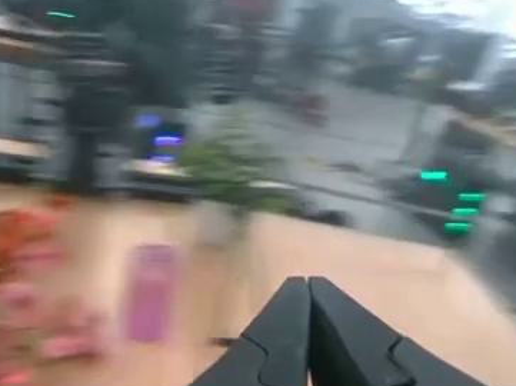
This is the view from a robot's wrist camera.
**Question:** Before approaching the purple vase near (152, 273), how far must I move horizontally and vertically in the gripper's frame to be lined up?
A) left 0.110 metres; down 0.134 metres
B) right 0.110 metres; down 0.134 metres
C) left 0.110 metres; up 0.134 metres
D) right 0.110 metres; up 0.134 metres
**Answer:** A) left 0.110 metres; down 0.134 metres

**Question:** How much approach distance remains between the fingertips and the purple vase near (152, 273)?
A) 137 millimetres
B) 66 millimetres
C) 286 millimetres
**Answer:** C) 286 millimetres

